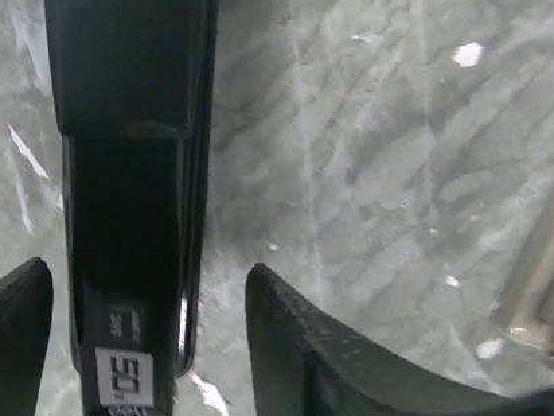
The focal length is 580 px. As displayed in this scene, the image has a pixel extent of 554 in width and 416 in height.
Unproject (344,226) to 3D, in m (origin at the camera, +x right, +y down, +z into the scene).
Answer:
(0.019, 0.006, 0.179)

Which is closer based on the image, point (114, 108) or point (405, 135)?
point (114, 108)

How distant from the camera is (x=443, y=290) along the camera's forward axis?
0.193 m

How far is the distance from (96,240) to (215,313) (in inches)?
2.89

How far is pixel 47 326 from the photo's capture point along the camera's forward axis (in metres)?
0.135

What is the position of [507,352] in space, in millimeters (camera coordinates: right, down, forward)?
(74, 47, 205)

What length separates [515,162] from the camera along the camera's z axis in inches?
7.24

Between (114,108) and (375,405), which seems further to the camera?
(114,108)

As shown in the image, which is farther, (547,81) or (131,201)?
(547,81)

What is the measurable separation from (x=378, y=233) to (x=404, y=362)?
93 millimetres

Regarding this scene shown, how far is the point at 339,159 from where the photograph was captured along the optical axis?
0.172 meters

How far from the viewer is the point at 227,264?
0.571 feet

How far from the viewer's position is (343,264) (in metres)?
0.182

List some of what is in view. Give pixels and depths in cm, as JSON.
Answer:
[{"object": "stapler", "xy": [135, 117], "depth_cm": 10.1}]

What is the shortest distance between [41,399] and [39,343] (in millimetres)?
61

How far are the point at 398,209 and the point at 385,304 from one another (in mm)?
31

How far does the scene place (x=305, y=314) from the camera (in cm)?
10.8

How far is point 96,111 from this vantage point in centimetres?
9.9
